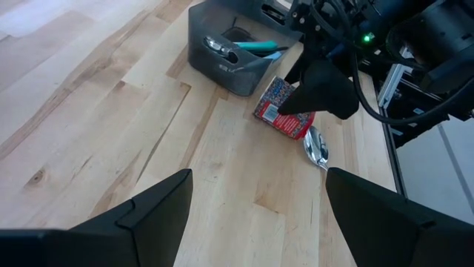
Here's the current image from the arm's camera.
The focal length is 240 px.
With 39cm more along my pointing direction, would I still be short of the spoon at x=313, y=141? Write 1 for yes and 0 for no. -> 0
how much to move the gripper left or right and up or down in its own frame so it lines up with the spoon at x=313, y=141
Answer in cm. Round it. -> The sideways and vertical offset from the gripper's axis to the spoon at x=313, y=141 is 10cm to the right and 8cm down.
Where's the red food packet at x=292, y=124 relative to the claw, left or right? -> Easy: right.
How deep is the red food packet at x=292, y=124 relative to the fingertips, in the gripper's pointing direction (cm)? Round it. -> Approx. 24cm.
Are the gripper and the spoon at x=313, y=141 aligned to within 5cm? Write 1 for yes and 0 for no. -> 0
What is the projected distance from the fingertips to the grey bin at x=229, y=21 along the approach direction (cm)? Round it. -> Around 43cm to go.
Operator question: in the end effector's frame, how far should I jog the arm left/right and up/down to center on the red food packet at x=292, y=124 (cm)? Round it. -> It's 7cm to the right and 5cm down in the gripper's frame.
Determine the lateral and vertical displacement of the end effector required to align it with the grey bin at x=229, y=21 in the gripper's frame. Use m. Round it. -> The alignment correction needed for the grey bin at x=229, y=21 in the gripper's own frame is 0.03m to the left and 0.11m up.
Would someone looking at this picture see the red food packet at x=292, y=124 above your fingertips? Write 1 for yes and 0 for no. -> 1.
